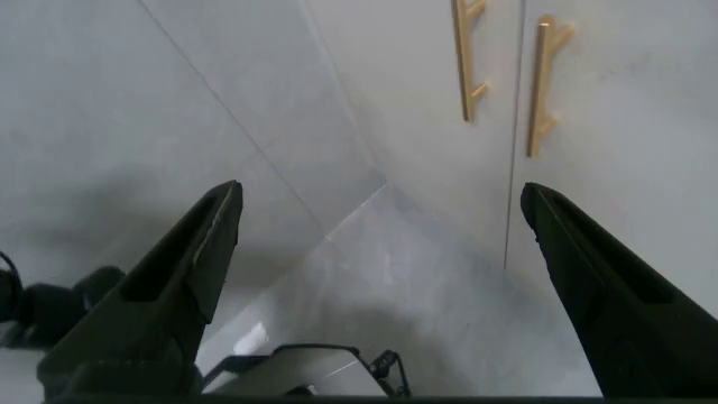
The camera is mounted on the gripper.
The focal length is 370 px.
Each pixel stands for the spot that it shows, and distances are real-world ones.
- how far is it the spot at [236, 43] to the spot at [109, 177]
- About 0.318 metres, straight-line.
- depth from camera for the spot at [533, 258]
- I'd estimate 0.641 metres.
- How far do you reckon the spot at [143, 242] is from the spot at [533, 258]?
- Straight line: 0.743 metres.
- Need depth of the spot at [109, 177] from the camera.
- Around 0.624 metres.
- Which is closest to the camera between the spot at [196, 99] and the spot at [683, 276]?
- Should be the spot at [683, 276].
